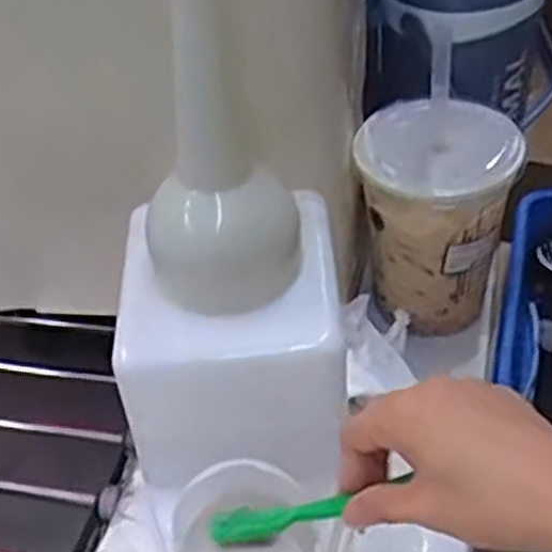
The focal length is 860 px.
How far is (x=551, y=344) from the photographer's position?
2.582 feet

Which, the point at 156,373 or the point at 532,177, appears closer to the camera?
the point at 156,373

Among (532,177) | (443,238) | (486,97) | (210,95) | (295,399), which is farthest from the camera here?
(532,177)

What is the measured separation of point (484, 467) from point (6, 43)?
477mm

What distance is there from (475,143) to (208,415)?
0.885 ft

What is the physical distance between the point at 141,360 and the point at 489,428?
0.197m

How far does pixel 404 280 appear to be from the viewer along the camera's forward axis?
64.3cm

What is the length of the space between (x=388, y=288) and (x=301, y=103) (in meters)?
0.194

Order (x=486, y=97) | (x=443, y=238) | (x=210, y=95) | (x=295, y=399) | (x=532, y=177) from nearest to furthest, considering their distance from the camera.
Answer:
(x=210, y=95) < (x=295, y=399) < (x=443, y=238) < (x=486, y=97) < (x=532, y=177)

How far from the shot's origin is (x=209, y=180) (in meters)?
0.467

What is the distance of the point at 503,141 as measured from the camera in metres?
0.605

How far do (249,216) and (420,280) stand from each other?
0.199 metres

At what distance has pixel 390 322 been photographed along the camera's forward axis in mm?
675

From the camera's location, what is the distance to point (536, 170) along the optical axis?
1088 mm

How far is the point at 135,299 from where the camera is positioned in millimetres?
489

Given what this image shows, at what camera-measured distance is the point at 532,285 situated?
0.957 metres

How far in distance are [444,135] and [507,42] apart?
9.7 centimetres

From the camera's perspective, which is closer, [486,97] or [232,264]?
[232,264]

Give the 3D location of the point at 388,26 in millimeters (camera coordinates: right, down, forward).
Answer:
(85, -189, 660)

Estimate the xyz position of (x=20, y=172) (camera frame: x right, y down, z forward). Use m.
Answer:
(-0.199, -0.081, 0.661)

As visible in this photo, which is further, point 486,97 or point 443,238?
point 486,97

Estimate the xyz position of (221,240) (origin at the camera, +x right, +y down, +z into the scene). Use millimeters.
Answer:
(-30, -19, 475)

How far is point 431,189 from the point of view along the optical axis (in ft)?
1.888
